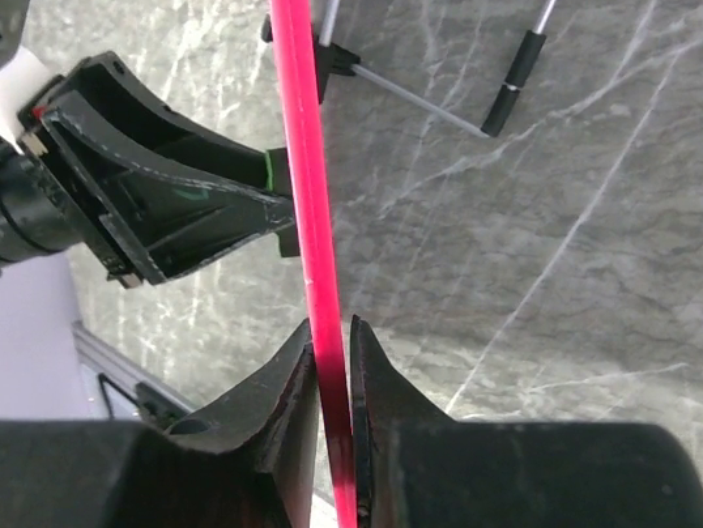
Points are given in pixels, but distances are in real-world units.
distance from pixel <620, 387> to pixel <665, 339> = 40 millimeters
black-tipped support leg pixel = <511, 79>
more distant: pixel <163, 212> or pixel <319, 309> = pixel <163, 212>
